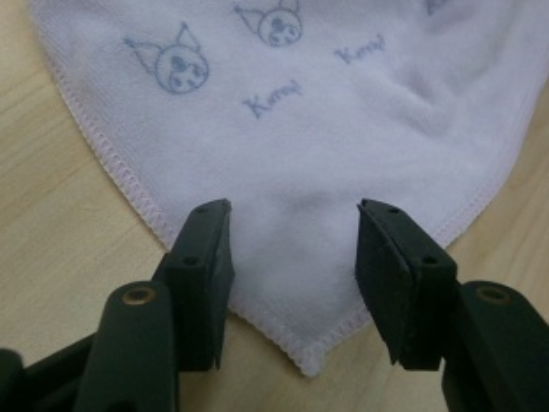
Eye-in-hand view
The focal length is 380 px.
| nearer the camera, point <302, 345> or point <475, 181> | Point <302, 345>. |
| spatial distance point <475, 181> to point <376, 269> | 8.5 cm. |
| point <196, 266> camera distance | 6.9 cm. |
